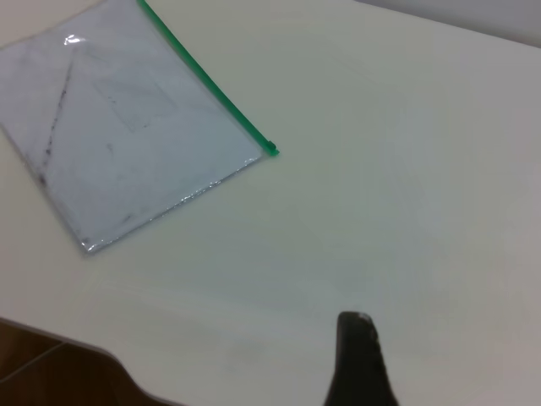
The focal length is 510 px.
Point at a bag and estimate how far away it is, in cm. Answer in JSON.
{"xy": [136, 127], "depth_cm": 58.6}
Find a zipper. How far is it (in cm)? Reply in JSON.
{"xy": [212, 89], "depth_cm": 62.6}
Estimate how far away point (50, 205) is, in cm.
52.3
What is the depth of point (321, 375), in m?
0.460
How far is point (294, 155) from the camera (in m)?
0.588
